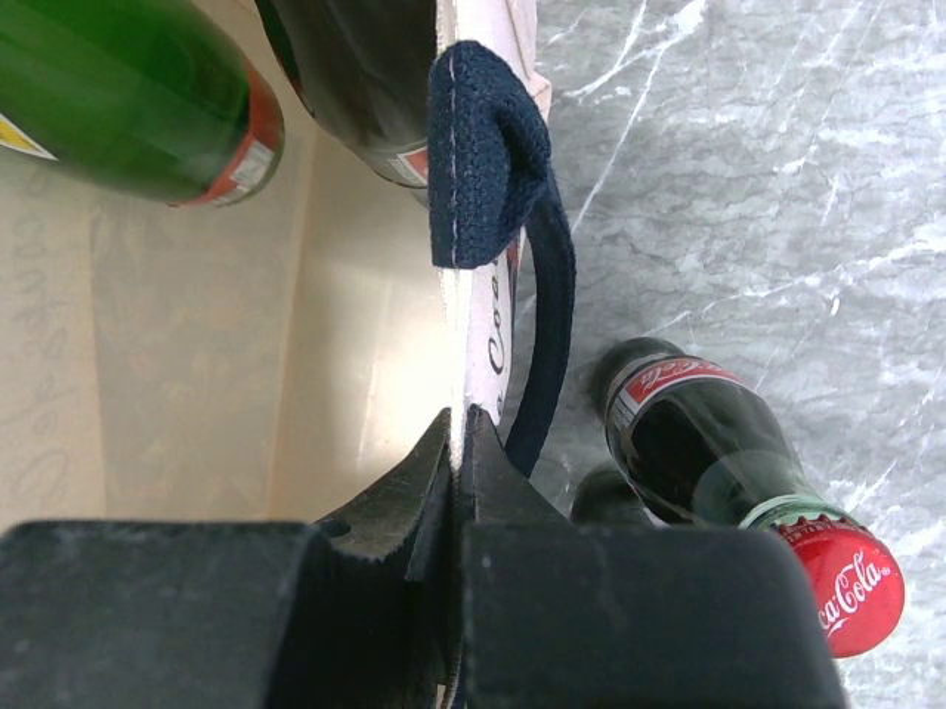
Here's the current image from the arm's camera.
What's the depth to the bottle at (136,96)? 16.4cm
right of the claw: the bottle at (136,96)? No
